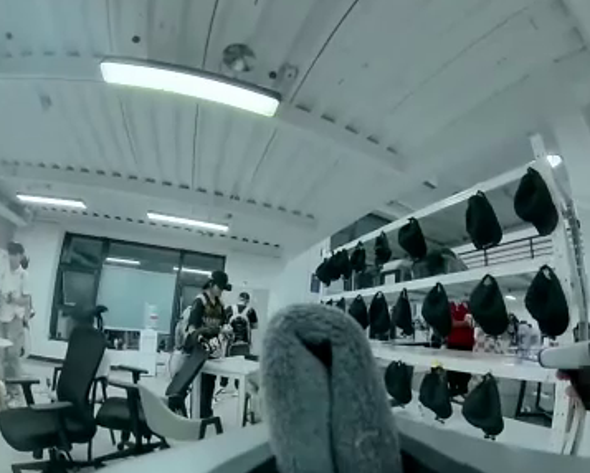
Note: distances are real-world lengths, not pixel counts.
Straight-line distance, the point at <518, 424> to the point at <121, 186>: 187.8 in.
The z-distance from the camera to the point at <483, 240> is 36.7 in.
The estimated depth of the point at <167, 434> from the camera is 38.7 in.
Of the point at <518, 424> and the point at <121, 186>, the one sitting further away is the point at <121, 186>.
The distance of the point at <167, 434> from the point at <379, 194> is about 118.1 in.
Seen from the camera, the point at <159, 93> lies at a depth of 79.6 in.
